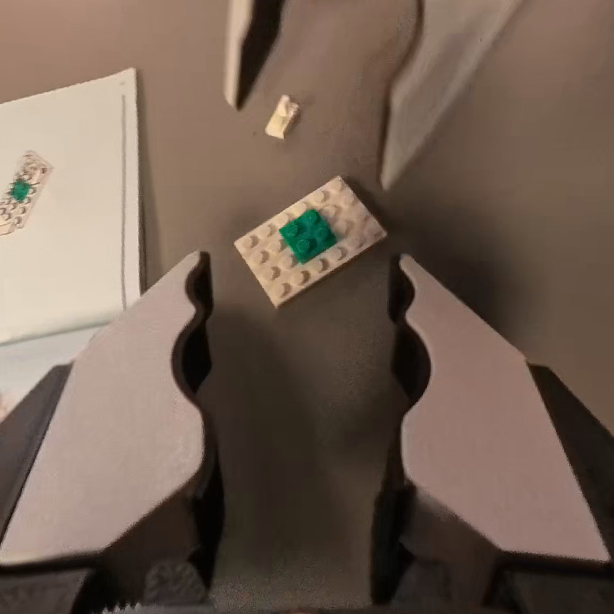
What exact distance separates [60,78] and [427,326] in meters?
0.230

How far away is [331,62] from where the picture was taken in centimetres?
21.8

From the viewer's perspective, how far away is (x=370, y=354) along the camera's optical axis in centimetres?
16.9

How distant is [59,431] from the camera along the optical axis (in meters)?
0.079

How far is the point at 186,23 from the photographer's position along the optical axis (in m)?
0.241

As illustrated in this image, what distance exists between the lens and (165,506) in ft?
0.221

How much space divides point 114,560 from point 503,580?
0.049 metres

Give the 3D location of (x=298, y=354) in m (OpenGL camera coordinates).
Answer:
(-0.003, -0.017, -0.173)

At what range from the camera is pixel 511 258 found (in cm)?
17.3

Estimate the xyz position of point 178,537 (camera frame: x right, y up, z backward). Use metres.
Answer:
(-0.018, -0.032, -0.069)

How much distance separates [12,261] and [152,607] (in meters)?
0.188

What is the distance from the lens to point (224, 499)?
15.9 centimetres

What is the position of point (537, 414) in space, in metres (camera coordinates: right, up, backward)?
(0.038, -0.018, -0.082)

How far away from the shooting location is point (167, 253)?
0.649ft

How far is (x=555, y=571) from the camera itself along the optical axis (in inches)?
2.41
